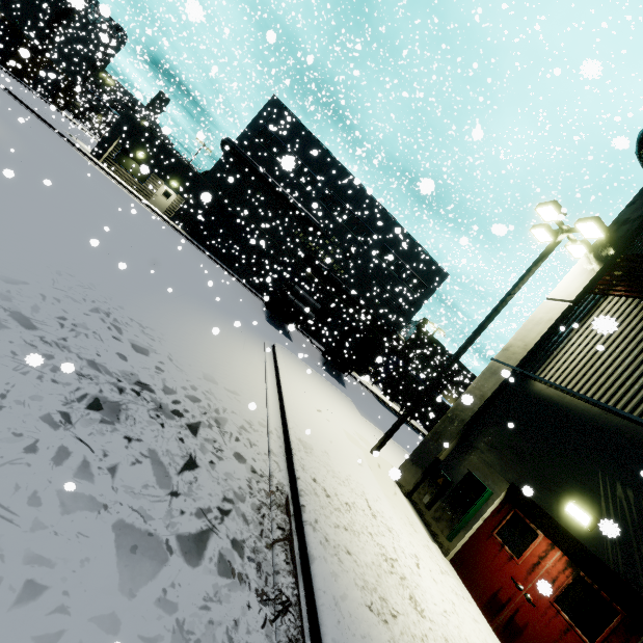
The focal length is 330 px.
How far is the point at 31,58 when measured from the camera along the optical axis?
46349mm

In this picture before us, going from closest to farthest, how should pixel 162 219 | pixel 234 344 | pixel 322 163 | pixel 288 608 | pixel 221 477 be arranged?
pixel 288 608 → pixel 221 477 → pixel 234 344 → pixel 162 219 → pixel 322 163

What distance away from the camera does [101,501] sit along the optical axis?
315 centimetres

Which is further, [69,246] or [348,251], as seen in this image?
[348,251]

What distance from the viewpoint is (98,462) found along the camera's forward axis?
11.4ft

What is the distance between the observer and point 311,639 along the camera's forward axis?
3391 millimetres

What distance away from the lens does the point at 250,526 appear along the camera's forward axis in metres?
4.33

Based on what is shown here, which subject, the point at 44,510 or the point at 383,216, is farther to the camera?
the point at 383,216

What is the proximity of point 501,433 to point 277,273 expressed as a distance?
27878mm

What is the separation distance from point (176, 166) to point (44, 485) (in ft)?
109

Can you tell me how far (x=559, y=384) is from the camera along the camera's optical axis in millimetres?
8071

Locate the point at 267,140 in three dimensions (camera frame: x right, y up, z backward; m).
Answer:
(-5.10, 17.02, -31.45)

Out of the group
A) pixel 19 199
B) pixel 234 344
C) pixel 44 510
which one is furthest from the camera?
pixel 234 344

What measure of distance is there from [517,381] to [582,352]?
1.71m

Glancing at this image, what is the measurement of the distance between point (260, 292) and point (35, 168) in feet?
72.8

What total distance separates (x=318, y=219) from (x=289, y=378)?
81.6ft

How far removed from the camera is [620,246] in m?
9.48

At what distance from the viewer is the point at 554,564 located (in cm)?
618

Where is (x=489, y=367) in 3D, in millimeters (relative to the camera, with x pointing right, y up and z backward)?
(5240, -1420, -10311)

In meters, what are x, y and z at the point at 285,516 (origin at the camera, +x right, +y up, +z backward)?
(-0.54, -2.88, -4.89)

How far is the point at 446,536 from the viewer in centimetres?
784

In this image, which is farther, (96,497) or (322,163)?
(322,163)

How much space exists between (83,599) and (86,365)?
313 cm
